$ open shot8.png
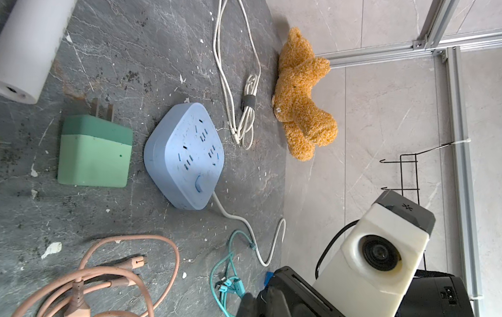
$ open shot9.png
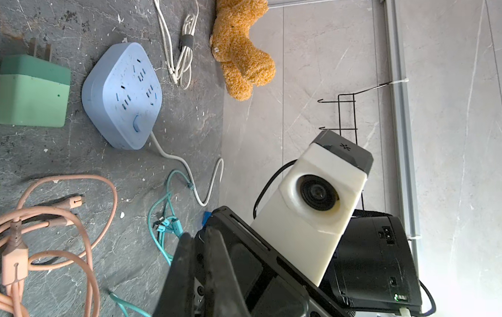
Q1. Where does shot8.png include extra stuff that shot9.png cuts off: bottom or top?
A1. top

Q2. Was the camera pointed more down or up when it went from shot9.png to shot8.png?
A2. up

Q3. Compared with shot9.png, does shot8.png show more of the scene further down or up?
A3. up

